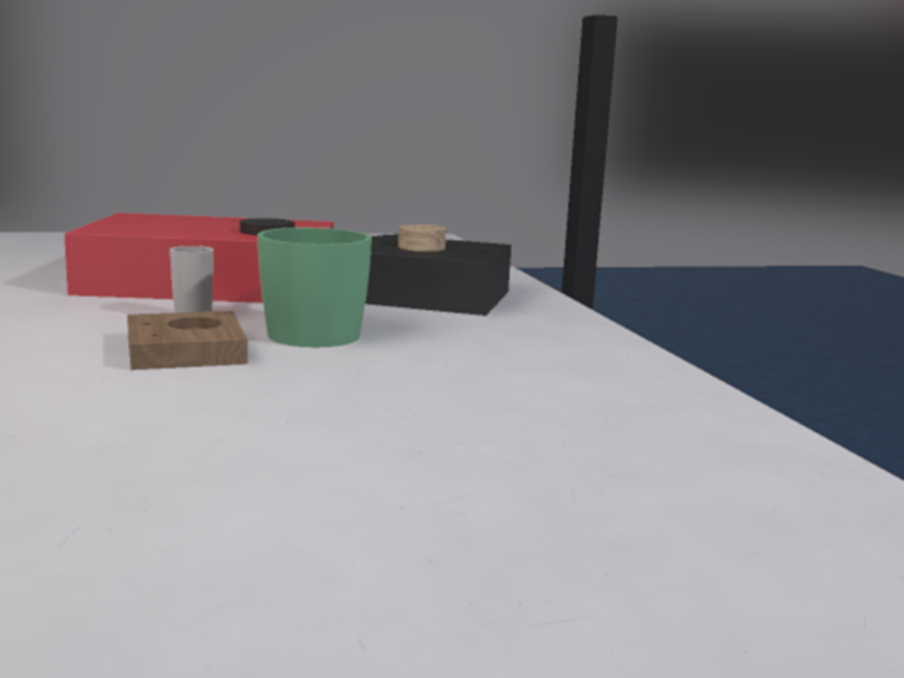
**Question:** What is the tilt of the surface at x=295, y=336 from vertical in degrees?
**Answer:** 8

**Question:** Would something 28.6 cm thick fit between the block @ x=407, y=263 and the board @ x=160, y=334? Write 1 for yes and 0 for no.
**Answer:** 0

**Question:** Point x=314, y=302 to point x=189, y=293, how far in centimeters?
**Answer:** 11.7

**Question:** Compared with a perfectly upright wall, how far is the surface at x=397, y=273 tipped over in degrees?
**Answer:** 0

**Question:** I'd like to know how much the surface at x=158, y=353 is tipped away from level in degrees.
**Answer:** 90

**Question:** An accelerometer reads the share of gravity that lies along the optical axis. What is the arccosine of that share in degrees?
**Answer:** 75

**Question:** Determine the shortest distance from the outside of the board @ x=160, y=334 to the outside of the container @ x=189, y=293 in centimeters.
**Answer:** 3.6

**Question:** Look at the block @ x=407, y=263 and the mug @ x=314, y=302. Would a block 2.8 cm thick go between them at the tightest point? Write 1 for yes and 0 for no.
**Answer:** 1

